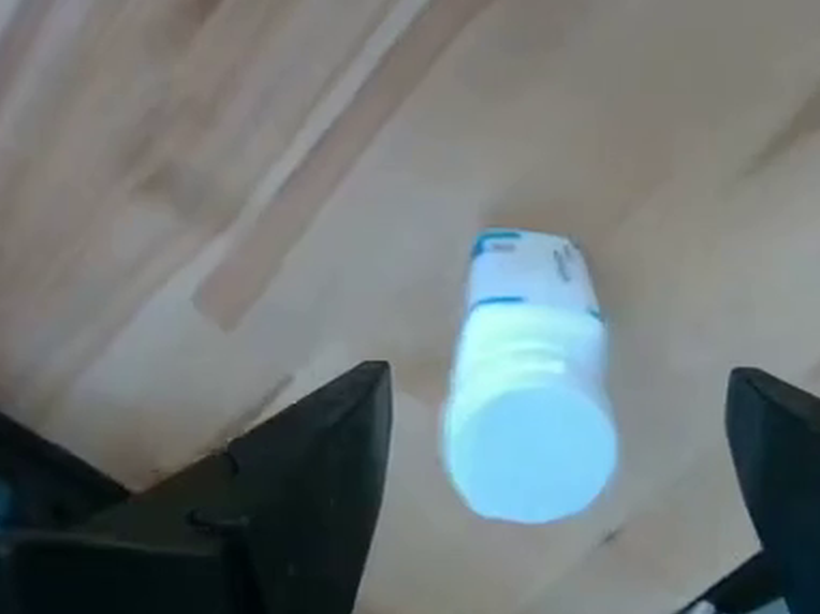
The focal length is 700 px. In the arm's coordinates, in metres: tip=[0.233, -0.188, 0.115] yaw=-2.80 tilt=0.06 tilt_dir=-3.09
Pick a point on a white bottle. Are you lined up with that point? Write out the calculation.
White bottle: pixel (529, 381)
Going straight down, the gripper lands at: (519, 206)
Gap right in the image ≈ -0.003 m
Gap up in the image ≈ -0.019 m
Image right, in the arm's axes = (cos(yaw), sin(yaw)) = (cos(-2.80), sin(-2.80)) = (-0.942, -0.335)
Image up, in the arm's axes = (-sin(yaw), cos(yaw)) = (0.335, -0.942)
Move = gap right * image right + gap up * image up = -0.003 * (-0.942, -0.335) + (-0.019) * (0.335, -0.942) = (-0.004, 0.019) m
Goal = tip + move = (0.233, -0.188) + (-0.004, 0.019) = (0.229, -0.169) m
Length of the move = sqrt((-0.004)^2 + 0.019^2) = 0.019 m
Lined up (within 0.02 m)? 0.019 < 0.02, so yes
